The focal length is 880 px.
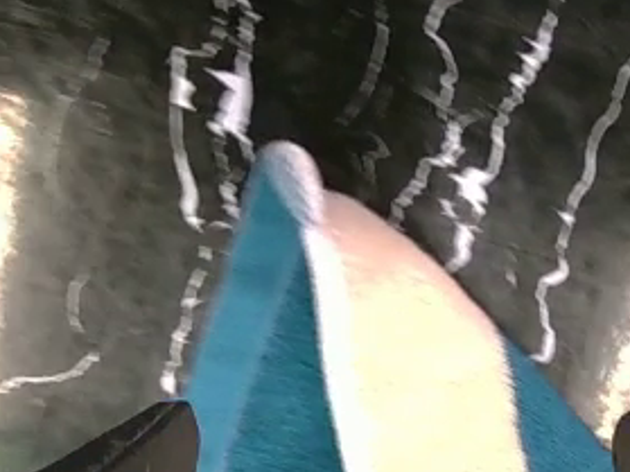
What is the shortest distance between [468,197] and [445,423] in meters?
0.062

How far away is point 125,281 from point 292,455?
65 millimetres

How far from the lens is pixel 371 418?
224mm

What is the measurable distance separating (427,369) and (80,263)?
0.093 metres

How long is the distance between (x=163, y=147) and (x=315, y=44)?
4.5 cm

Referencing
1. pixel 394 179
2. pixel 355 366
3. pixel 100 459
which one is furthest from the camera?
pixel 394 179

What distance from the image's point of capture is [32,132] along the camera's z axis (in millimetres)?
222

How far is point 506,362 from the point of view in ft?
0.777

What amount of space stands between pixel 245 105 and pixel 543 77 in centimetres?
7.7

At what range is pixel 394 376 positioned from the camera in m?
0.220

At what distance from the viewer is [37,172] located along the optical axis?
0.736 ft

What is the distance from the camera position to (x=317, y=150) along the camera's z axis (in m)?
0.229

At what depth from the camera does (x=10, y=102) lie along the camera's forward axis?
220 millimetres

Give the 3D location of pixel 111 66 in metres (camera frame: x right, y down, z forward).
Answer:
(-0.047, -0.040, 0.220)

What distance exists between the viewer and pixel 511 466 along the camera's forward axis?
0.244 metres

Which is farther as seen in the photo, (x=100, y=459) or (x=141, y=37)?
(x=141, y=37)

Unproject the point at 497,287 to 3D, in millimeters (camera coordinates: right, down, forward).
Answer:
(51, 15, 243)

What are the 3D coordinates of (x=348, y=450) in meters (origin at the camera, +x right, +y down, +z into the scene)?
(0.009, 0.056, 0.228)

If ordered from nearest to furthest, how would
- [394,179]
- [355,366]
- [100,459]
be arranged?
[100,459] → [355,366] → [394,179]

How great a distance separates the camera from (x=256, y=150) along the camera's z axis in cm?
22.7

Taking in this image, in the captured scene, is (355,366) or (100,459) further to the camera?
(355,366)

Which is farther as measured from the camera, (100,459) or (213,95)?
(213,95)

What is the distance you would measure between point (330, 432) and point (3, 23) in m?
0.129
